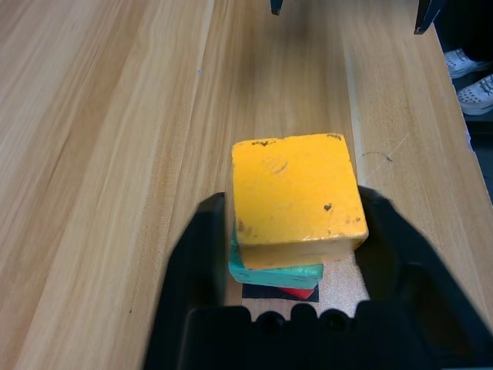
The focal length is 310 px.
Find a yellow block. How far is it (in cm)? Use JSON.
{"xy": [296, 197], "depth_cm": 10.1}
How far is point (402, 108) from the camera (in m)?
0.259
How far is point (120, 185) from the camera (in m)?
0.241
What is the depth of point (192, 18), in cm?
33.0
